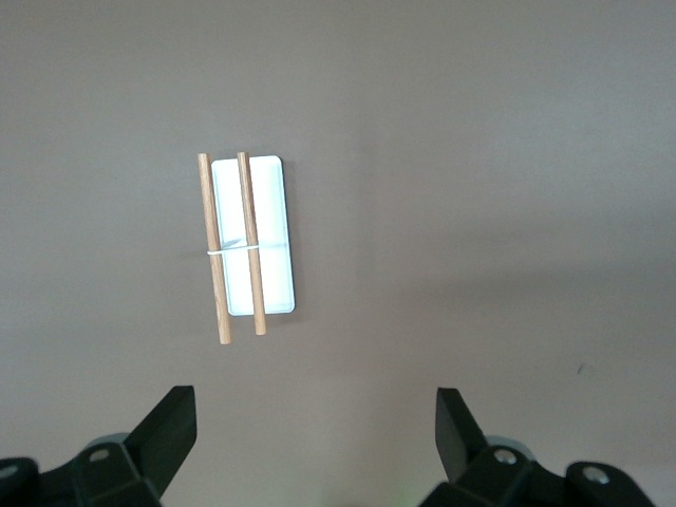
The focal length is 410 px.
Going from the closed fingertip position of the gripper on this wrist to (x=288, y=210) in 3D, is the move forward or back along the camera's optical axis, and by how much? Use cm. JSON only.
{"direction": "forward", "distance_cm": 46.0}

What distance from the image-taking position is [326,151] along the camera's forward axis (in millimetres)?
609

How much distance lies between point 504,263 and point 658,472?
0.436 metres

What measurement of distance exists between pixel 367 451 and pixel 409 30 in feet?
2.156

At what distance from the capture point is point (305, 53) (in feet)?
1.933

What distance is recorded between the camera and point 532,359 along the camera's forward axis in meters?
0.645

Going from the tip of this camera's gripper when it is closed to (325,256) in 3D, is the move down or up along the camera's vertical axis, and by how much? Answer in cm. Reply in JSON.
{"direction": "up", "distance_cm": 6.5}

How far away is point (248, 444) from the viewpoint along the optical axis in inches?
27.01

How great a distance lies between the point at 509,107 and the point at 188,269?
1.780 feet

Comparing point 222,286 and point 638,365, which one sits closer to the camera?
point 222,286

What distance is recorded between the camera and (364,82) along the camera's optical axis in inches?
23.31

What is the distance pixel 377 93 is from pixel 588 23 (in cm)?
30.8

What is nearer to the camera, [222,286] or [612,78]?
[222,286]

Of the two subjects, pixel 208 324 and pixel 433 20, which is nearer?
pixel 433 20

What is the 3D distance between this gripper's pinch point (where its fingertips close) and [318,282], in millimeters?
476

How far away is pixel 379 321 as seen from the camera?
0.645 metres

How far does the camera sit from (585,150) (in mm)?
594

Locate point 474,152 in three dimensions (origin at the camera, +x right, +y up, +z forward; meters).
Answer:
(0.196, 0.155, 0.601)

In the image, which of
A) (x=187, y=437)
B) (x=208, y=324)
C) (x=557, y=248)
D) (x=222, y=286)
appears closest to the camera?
(x=187, y=437)

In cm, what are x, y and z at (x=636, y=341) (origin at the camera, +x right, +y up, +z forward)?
(46.1, -13.1, 63.4)

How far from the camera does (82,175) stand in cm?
62.8

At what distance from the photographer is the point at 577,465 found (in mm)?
102

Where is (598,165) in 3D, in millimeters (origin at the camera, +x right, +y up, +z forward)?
(378, 136, 596)

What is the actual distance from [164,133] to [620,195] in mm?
688

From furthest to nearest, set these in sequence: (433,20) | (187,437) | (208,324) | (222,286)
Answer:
(208,324) → (433,20) → (222,286) → (187,437)

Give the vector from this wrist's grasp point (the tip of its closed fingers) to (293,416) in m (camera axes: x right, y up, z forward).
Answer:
(-0.069, -0.200, 0.511)

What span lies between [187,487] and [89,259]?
0.422 m
